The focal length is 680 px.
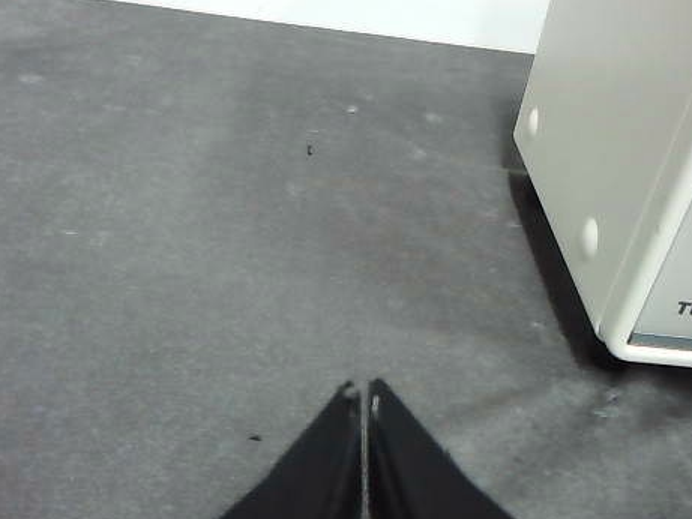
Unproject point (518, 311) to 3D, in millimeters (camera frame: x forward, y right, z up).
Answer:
(343, 87, -26)

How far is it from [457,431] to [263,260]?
13.9 centimetres

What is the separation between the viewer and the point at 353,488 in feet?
0.327

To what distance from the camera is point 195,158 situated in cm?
44.1

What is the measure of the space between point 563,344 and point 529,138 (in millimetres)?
146

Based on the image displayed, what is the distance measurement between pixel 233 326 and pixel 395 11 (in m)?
0.476

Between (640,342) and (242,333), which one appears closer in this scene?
(640,342)

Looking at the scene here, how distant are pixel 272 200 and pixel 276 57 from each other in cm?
25.3

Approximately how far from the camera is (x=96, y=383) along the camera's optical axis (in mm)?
278

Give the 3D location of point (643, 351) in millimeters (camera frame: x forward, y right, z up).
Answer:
(280, 123, -38)

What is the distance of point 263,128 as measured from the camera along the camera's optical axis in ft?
1.602

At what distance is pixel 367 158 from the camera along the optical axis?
46.7 centimetres

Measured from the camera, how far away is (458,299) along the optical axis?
1.137 feet

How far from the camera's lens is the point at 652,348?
28.0 cm

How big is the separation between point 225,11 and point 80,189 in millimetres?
365

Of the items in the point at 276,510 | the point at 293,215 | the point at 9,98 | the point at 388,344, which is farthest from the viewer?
the point at 9,98

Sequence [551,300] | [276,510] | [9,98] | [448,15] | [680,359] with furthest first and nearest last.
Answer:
[448,15]
[9,98]
[551,300]
[680,359]
[276,510]

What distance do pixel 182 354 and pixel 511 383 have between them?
144 mm

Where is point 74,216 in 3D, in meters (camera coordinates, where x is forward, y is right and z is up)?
(0.373, -0.146, 0.023)

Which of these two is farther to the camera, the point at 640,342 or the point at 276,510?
the point at 640,342

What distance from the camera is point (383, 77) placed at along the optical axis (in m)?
0.602

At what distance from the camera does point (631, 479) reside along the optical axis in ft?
0.868

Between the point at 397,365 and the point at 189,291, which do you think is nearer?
the point at 397,365
